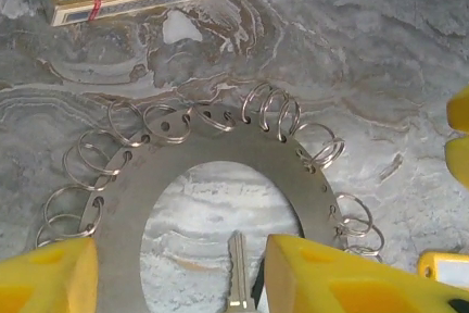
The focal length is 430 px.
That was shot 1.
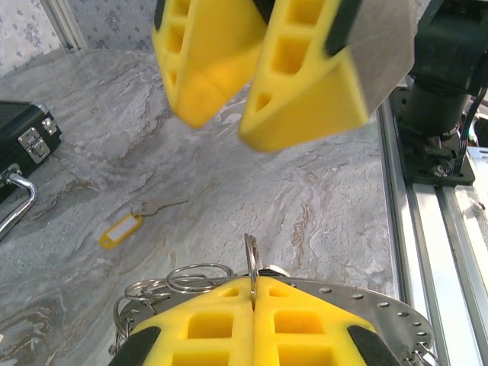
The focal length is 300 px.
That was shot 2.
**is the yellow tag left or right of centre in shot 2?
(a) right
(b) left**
(b) left

